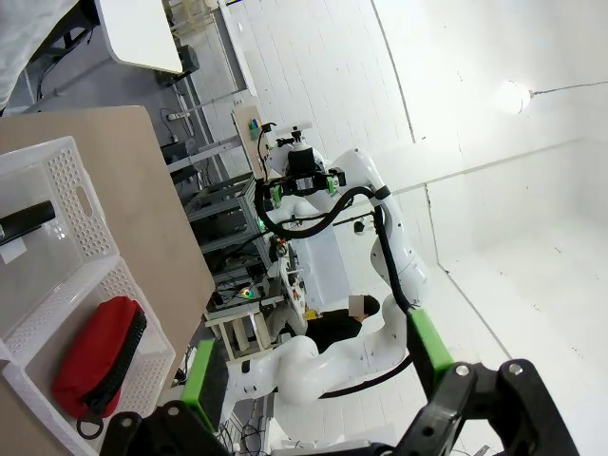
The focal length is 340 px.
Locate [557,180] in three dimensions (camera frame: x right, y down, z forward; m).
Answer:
(3.444, -0.721, 3.609)

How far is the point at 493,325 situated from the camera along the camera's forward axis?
2.890m

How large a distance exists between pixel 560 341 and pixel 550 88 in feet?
9.911

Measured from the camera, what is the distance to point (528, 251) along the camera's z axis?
3.597 metres

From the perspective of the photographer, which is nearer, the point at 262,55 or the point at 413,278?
the point at 413,278

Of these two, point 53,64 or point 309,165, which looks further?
point 53,64

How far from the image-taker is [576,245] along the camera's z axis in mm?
3231

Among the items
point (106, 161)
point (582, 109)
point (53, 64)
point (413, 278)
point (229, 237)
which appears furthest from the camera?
point (582, 109)

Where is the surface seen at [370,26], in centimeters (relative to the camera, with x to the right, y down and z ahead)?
(80.7, -228.7, 322.9)

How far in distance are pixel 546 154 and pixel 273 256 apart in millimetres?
3681

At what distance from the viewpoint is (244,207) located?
2424 mm

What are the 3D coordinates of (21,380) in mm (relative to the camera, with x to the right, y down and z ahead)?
(-292, 153, 256)

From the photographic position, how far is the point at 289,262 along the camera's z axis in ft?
8.578

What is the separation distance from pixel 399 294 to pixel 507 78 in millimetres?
3889

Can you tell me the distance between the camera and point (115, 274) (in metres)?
0.511

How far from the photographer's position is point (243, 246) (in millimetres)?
2618

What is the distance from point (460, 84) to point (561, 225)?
2371 mm

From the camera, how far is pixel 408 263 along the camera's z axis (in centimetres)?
77.5

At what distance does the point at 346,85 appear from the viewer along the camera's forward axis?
3.511m

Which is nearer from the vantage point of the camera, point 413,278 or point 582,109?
point 413,278

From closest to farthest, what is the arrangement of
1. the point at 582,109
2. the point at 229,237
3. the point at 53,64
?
1. the point at 53,64
2. the point at 229,237
3. the point at 582,109

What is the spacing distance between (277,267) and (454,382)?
2575mm

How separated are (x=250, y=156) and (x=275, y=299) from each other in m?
1.094
